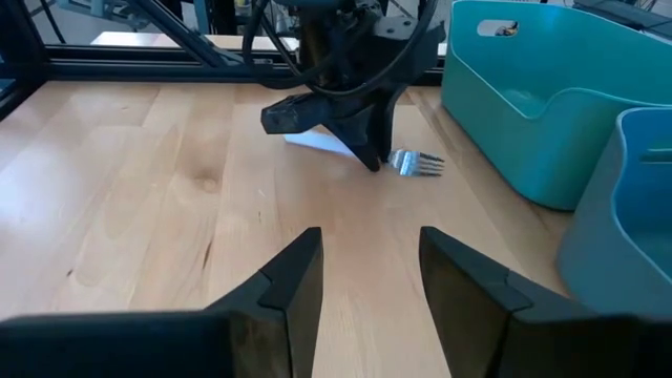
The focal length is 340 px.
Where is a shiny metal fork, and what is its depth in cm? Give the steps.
Pixel: (414, 163)
Endpoints: (388, 160), (442, 168)
Size in the image = sqrt((442 - 388)^2 + (168 - 160)^2) = 55 px
Real size ≈ 5.6 cm
Distance = focal length * real size / size in the image = 340 * 5.6 / 55 = 34.6 cm
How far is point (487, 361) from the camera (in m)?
0.068
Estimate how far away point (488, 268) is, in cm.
7.7
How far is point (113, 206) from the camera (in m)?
0.272
